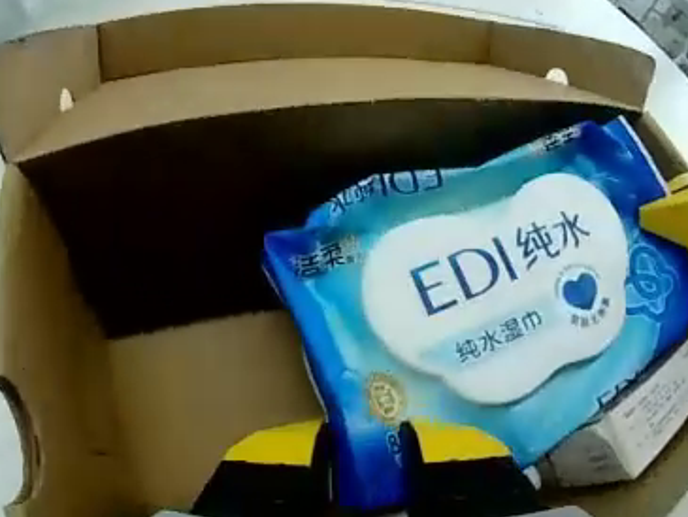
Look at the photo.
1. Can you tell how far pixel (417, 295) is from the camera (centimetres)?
about 12.7 centimetres
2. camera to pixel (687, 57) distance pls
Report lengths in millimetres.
about 1399 millimetres
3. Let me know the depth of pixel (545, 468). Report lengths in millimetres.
about 131 millimetres
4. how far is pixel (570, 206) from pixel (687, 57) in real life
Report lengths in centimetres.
about 249.0 centimetres
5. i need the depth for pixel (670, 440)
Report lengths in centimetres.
about 10.6 centimetres
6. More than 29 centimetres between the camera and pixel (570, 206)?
no
